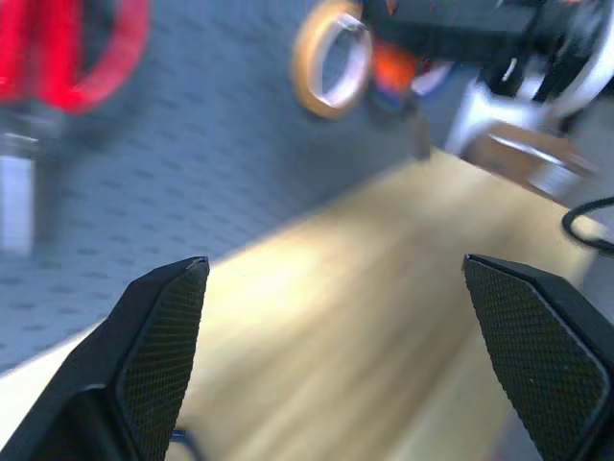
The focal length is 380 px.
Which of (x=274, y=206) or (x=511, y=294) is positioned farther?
(x=274, y=206)

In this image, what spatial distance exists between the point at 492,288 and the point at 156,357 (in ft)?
0.253

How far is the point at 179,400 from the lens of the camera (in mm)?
80

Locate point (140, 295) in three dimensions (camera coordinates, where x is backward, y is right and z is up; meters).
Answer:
(-0.074, -0.033, -0.012)

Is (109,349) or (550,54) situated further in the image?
(550,54)

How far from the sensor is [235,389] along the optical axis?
30.3 cm

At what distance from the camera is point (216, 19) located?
9.80 inches

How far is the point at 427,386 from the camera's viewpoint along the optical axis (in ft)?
1.074

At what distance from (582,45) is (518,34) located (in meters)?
0.029

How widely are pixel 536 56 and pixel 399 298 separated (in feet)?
0.881

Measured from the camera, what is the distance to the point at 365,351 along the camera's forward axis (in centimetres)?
34.6

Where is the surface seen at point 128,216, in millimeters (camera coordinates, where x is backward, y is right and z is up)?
(-281, -133, 11)

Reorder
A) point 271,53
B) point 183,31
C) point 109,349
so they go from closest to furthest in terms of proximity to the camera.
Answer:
point 109,349 < point 183,31 < point 271,53

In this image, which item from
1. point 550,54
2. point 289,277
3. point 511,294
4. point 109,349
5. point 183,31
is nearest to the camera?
point 109,349

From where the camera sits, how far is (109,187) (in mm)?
255

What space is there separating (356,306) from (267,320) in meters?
0.092

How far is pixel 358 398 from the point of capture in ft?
1.026

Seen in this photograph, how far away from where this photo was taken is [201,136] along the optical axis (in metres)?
0.295

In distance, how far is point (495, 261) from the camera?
0.097 metres

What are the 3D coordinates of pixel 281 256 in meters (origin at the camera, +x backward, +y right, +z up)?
(-0.415, -0.028, -0.027)

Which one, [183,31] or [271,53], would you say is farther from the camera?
[271,53]

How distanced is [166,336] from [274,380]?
261 millimetres

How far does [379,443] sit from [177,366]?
0.852 feet
